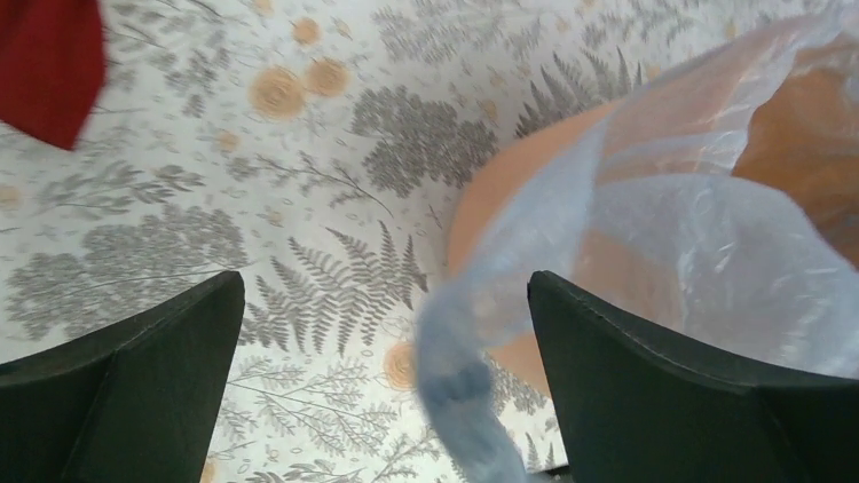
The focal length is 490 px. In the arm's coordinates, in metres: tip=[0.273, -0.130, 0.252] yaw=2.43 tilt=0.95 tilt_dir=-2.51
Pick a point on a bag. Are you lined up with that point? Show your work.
Bag: at (702, 211)
Where the gripper would land if it went straight down: (299, 251)
Error right in the image ≈ 0.118 m
Error up in the image ≈ 0.020 m
Image right, in the arm's axes = (cos(yaw), sin(yaw)) = (cos(2.43), sin(2.43)) = (-0.757, 0.653)
Image up, in the arm's axes = (-sin(yaw), cos(yaw)) = (-0.653, -0.757)
Move = error right × image right + error up × image up = 0.118 × (-0.757, 0.653) + 0.020 × (-0.653, -0.757) = (-0.102, 0.062) m
Target = tip + move = (0.273, -0.130) + (-0.102, 0.062) = (0.171, -0.068) m
Length of the move = √((-0.102)² + 0.062²) = 0.119 m
Lined up (within 0.02 m)? 0.119 ≥ 0.02, so no
